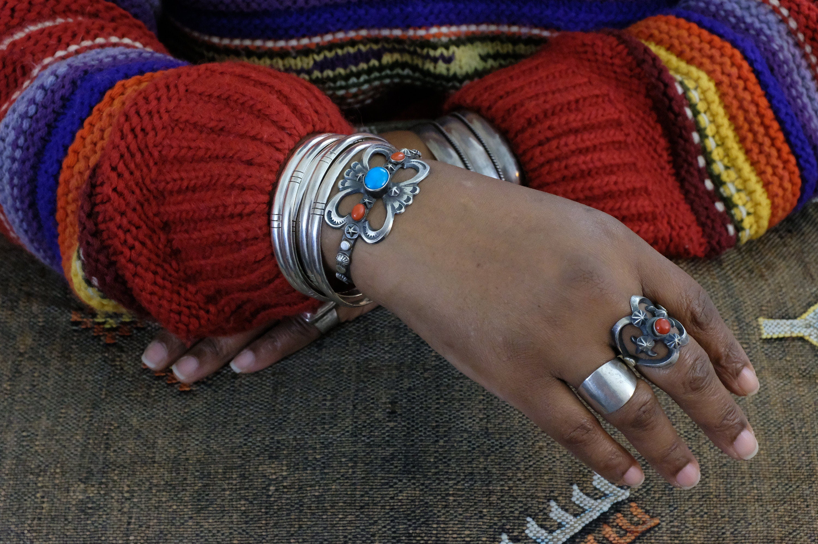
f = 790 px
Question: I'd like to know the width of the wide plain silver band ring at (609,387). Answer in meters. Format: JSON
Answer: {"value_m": 0.021}

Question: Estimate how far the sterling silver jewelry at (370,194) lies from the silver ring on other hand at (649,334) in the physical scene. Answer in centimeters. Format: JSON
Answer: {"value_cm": 12.5}

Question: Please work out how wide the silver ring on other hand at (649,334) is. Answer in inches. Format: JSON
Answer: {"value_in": 1.0}

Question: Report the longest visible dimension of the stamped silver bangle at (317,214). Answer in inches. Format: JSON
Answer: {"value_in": 2.6}

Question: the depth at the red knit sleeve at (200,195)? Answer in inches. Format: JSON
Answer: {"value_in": 13.5}

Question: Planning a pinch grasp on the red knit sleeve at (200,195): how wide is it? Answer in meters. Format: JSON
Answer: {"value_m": 0.119}

